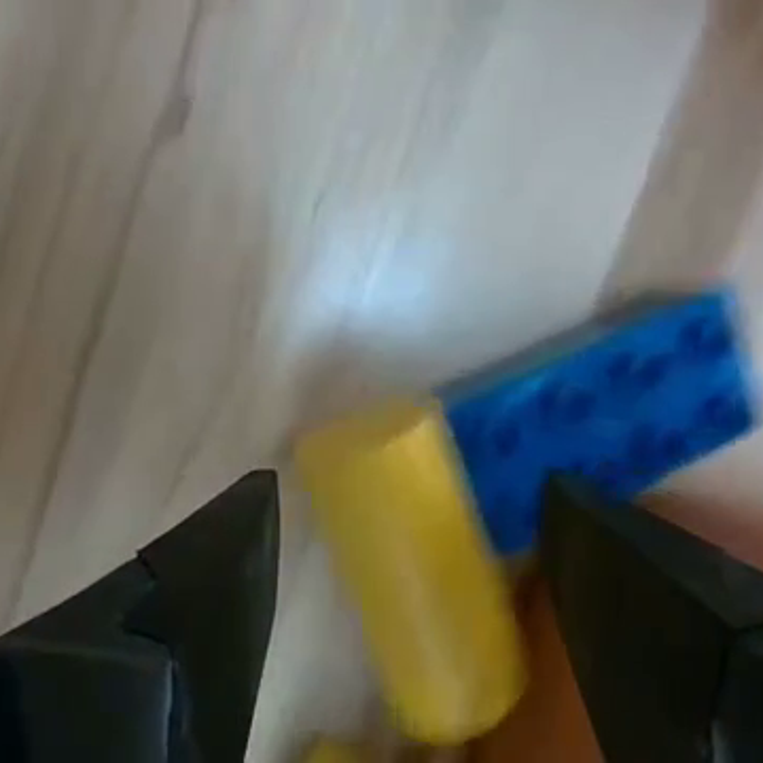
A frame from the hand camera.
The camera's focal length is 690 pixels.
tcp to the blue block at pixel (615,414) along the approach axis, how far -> Ignoring sideways offset, the blue block at pixel (615,414) is ahead of the fingertips along the gripper's pointing direction by 2.8 centimeters.
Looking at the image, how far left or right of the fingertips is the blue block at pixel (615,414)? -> For the fingers to line up with the blue block at pixel (615,414), the hand should shift 4.4 centimeters to the right.
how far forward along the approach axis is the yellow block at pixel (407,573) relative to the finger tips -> The approach-axis offset between the TCP and the yellow block at pixel (407,573) is 1.0 centimeters.
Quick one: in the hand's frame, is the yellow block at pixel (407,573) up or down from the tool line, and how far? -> The up/down offset of the yellow block at pixel (407,573) from the tool axis, in the gripper's own frame, is 2.1 centimeters down.
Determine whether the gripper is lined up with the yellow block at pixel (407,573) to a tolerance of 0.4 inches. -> no
